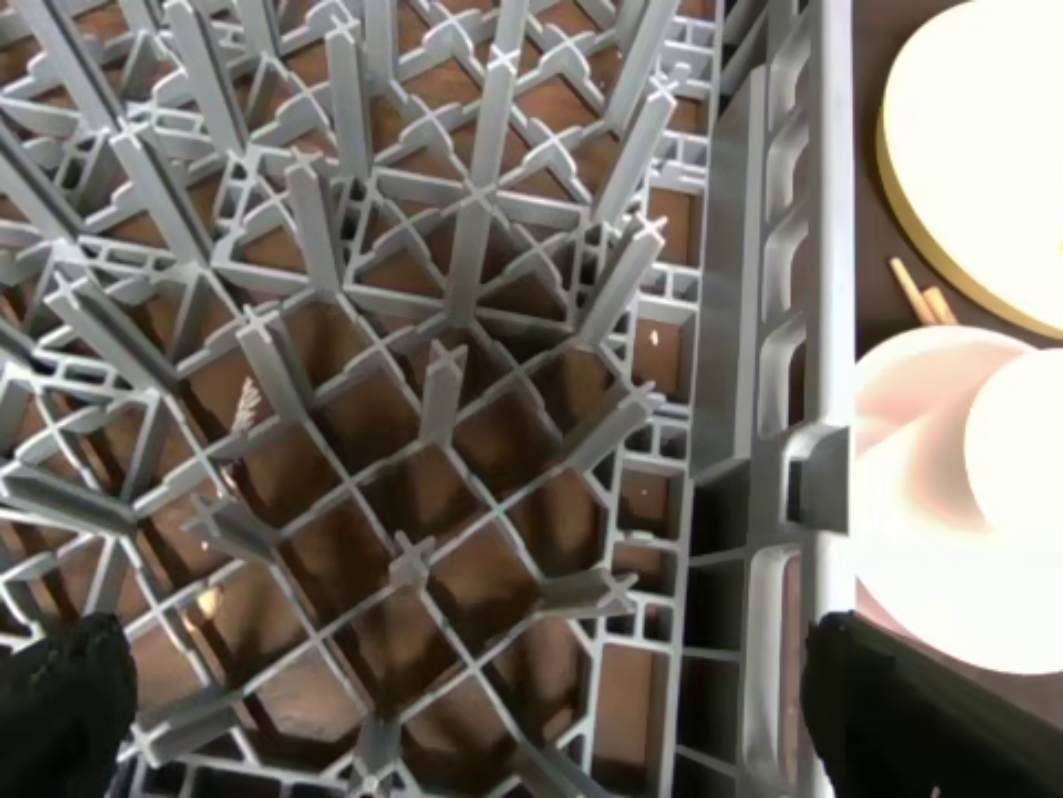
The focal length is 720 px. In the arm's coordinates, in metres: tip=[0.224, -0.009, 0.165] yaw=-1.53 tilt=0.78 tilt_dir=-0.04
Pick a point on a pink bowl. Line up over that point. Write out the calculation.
Pink bowl: at (917, 484)
Spot straight below the gripper: (417, 647)
Error right in the image ≈ 0.156 m
Error up in the image ≈ 0.051 m
Image right, in the arm's axes = (cos(yaw), sin(yaw)) = (cos(-1.53), sin(-1.53)) = (0.041, -0.999)
Image up, in the arm's axes = (-sin(yaw), cos(yaw)) = (0.999, 0.041)
Move = error right × image right + error up × image up = 0.156 × (0.041, -0.999) + 0.051 × (0.999, 0.041) = (0.057, -0.154) m
New position = tip + move = (0.224, -0.009) + (0.057, -0.154) = (0.281, -0.163) m
Distance to move = √(0.057² + (-0.154)²) = 0.164 m
Lined up to begin with (within 0.02 m)? 0.164 ≥ 0.02, so no
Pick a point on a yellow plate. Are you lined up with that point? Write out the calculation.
Yellow plate: at (1010, 154)
Spot straight below the gripper: (417, 647)
Error right in the image ≈ 0.270 m
Error up in the image ≈ 0.220 m
Image right, in the arm's axes = (cos(yaw), sin(yaw)) = (cos(-1.53), sin(-1.53)) = (0.041, -0.999)
Image up, in the arm's axes = (-sin(yaw), cos(yaw)) = (0.999, 0.041)
Move = error right × image right + error up × image up = 0.270 × (0.041, -0.999) + 0.220 × (0.999, 0.041) = (0.231, -0.261) m
New position = tip + move = (0.224, -0.009) + (0.231, -0.261) = (0.455, -0.270) m
Distance to move = √(0.231² + (-0.261)²) = 0.349 m
Lined up (within 0.02 m)? 0.349 ≥ 0.02, so no
